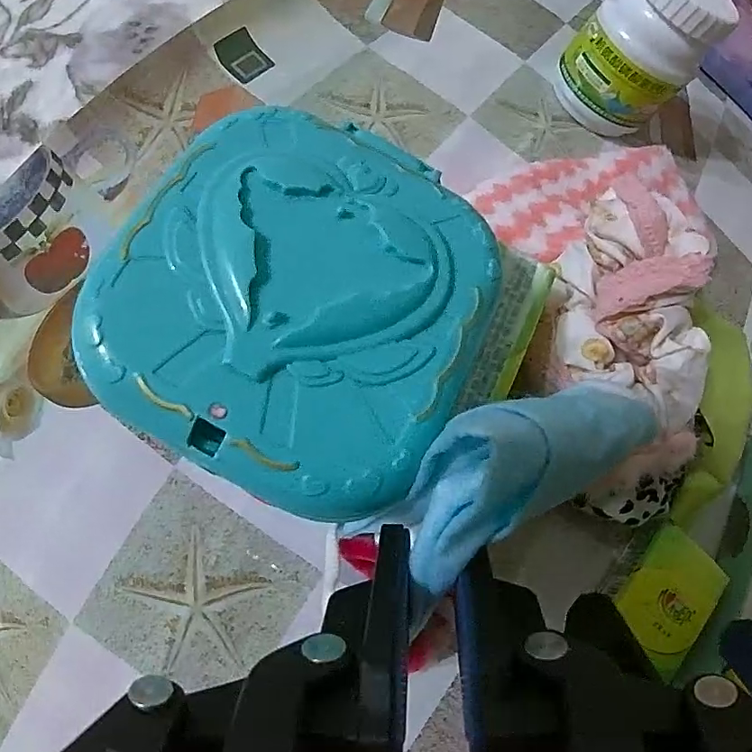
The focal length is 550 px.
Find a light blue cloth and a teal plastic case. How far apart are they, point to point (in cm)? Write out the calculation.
Light blue cloth: pixel (503, 464), depth ≈ 9.8 cm
Teal plastic case: pixel (288, 314), depth ≈ 10.1 cm
Gap across the image ≈ 4.8 cm
Depth gap = 10.1 − 9.8 = 0.3 cm
Total distance = √(gap across the image² + depth gap²) = √(4.8² + 0.3²) = 4.8 cm
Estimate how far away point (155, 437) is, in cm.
9.4
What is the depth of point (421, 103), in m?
0.233
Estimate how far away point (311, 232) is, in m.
0.107
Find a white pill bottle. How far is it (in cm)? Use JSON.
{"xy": [643, 45], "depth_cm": 20.2}
